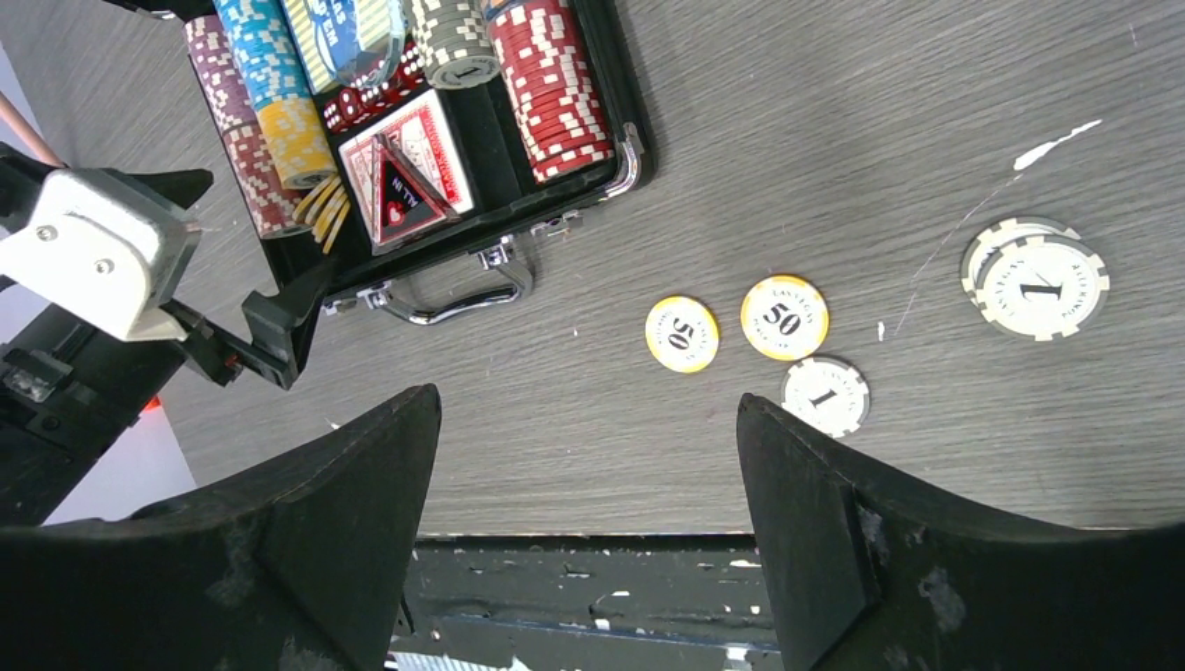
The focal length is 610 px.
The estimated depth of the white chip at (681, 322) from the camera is 30.5 cm.
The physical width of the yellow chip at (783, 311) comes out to 3.9 cm.
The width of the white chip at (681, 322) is 3.9 cm.
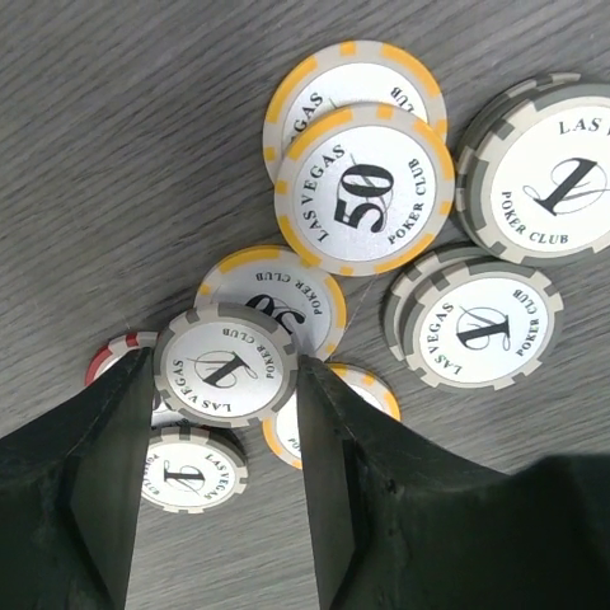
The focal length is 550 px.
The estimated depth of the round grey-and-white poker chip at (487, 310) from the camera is 13.6 cm.
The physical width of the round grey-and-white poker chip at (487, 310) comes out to 3.9 cm.
